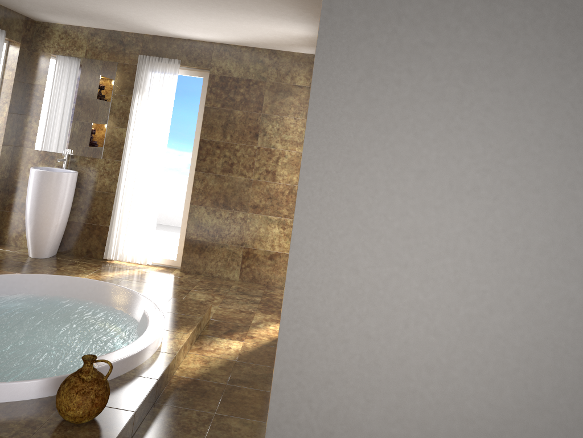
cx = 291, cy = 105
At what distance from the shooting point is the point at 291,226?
521 cm

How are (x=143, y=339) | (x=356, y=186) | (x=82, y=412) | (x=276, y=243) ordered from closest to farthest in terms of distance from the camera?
(x=356, y=186), (x=82, y=412), (x=143, y=339), (x=276, y=243)

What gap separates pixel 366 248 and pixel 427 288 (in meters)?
0.20

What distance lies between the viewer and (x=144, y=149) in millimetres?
5379

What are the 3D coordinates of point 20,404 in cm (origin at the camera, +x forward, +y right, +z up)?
(230, -126, -139)

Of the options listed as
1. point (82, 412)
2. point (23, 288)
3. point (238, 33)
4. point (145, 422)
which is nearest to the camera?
point (82, 412)

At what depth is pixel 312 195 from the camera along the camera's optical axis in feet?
4.78

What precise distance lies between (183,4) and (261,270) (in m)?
2.87

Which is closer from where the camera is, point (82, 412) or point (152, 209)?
point (82, 412)

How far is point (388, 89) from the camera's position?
1.47 metres

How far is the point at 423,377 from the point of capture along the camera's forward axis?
1.39 meters

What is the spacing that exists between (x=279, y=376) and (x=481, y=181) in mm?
812

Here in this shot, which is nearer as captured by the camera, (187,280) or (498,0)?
(498,0)

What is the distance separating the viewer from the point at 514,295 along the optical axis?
4.58ft

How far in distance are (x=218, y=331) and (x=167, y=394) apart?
101 centimetres

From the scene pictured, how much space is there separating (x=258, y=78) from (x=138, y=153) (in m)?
1.54

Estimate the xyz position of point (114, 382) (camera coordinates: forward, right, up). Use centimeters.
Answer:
(260, -93, -146)

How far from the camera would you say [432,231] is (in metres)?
1.43

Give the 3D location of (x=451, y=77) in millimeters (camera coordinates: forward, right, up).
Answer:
(1463, 477, 82)

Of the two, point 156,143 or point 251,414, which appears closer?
point 251,414

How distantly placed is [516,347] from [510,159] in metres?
0.52

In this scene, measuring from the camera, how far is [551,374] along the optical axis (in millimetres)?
1373

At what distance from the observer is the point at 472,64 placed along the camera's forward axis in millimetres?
1463
